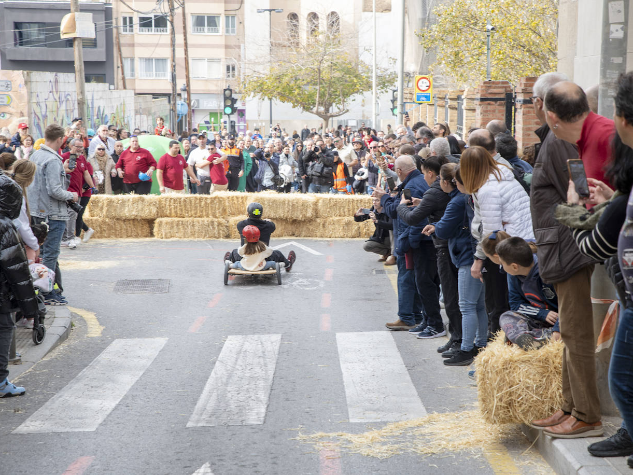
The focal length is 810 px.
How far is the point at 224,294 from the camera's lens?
11898 mm

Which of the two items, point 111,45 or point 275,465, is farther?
point 111,45

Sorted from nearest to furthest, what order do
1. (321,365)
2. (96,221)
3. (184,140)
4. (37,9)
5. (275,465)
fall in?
(275,465), (321,365), (96,221), (184,140), (37,9)

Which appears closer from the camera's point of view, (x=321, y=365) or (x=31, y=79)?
(x=321, y=365)

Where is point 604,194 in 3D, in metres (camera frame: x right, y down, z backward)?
(1.52, -0.23, -4.29)

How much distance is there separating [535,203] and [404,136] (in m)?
11.0

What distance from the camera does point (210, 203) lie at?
18.2 meters

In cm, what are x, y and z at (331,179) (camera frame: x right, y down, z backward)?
(39, -157, -2200)

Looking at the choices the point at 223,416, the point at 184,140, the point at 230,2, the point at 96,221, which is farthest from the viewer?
the point at 230,2

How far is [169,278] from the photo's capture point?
13.2 m

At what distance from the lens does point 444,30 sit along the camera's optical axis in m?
32.1

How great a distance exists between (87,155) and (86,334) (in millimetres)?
10957

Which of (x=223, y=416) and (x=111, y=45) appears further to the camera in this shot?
(x=111, y=45)

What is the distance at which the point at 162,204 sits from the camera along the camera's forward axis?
1817 centimetres

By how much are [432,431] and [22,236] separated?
4736mm

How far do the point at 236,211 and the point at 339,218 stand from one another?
2.34m

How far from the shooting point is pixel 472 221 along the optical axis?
7.35m

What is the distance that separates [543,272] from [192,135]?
92.8 feet

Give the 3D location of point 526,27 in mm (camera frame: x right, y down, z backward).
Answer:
(7404, -7413, -28618)

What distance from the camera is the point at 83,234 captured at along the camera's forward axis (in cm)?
1801

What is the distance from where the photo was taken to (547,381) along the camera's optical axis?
5.38 m

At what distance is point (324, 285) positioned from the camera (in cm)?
1255

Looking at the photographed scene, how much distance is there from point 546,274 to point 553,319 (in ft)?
2.57
